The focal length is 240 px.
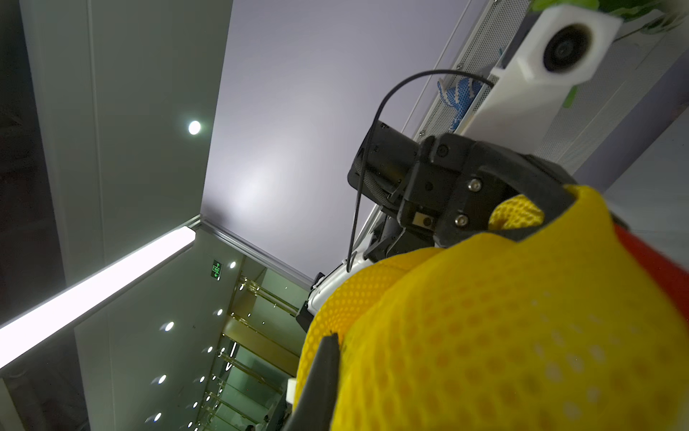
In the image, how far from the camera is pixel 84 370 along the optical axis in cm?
249.7

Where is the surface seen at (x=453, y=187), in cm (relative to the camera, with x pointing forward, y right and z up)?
(16.3, 7.6, 1.4)

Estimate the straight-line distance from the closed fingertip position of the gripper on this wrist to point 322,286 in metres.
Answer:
0.296

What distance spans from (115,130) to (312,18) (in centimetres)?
179.3

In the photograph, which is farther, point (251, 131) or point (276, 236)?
point (276, 236)

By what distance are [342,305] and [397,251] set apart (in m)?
0.172

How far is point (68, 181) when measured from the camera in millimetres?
1523

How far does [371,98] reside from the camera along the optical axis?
1.938 ft

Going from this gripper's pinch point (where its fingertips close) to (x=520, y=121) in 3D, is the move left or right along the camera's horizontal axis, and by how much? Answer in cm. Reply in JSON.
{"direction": "right", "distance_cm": 11.8}

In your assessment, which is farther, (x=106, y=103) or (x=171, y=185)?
(x=171, y=185)

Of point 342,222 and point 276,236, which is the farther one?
point 276,236

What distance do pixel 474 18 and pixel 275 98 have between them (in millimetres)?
483

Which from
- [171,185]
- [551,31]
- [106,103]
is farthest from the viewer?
[171,185]

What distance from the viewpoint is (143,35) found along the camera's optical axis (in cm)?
149.9

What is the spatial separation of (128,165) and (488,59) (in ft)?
7.620

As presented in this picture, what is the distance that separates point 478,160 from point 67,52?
197.8cm

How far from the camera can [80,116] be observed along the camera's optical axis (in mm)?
1413

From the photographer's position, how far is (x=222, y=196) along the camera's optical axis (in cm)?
82.7

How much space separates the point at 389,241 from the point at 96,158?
2.172 m

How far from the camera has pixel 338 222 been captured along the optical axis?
74.7 centimetres

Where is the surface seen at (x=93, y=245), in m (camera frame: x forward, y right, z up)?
(1.881, -1.932, -0.258)

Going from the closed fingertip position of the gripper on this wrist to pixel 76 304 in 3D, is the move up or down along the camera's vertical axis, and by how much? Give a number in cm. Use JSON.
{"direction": "down", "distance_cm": 13.7}

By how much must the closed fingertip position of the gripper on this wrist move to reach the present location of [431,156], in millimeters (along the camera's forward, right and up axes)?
(61, 59, 83)

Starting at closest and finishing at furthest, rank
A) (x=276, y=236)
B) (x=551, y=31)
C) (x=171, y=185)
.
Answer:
(x=551, y=31), (x=276, y=236), (x=171, y=185)

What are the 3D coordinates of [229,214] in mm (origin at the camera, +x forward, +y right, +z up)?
(848, -388, -14)

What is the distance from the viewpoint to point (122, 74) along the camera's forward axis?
59.09 inches

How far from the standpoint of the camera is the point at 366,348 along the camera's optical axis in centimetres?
7.1
